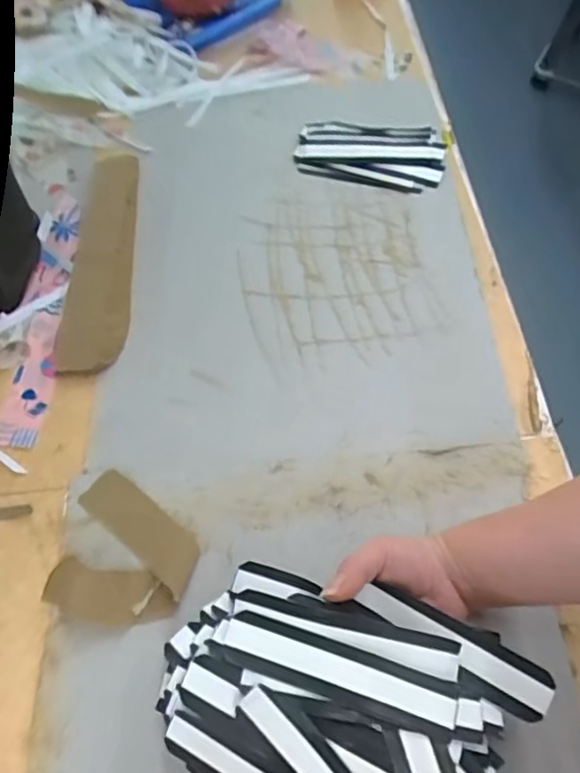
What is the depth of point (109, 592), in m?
0.424
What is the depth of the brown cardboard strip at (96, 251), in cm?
60.7
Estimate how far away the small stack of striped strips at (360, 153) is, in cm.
69.0
